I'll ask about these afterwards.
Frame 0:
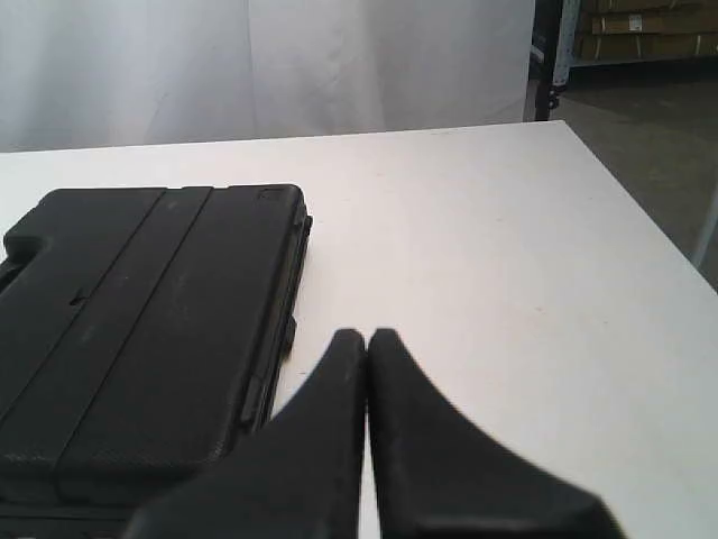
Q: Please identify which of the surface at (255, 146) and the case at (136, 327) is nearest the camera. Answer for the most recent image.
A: The case at (136, 327)
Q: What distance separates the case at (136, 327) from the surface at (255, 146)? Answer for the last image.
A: 15.3 in
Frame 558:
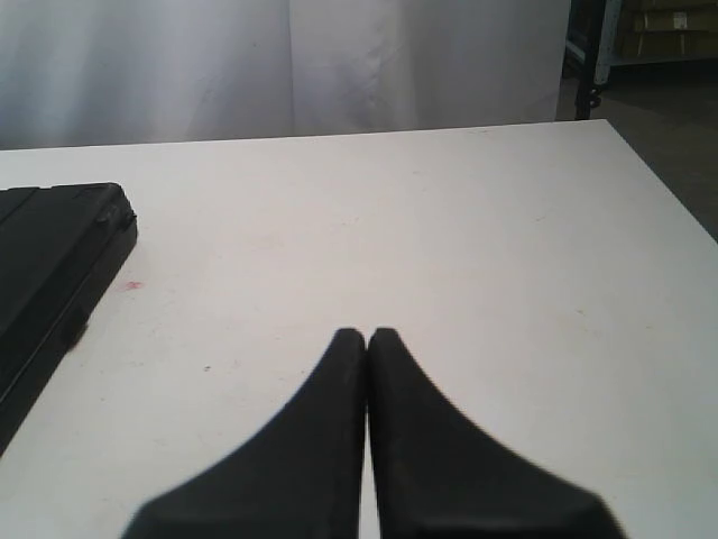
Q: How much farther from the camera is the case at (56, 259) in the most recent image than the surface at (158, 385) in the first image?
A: 4.2 in
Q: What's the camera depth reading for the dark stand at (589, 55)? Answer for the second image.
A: 34.6 in
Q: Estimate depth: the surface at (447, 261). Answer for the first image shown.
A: 17.8 in
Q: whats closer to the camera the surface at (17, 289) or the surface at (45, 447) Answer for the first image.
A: The surface at (45, 447)
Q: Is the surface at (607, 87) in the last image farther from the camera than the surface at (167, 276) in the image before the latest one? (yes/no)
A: Yes
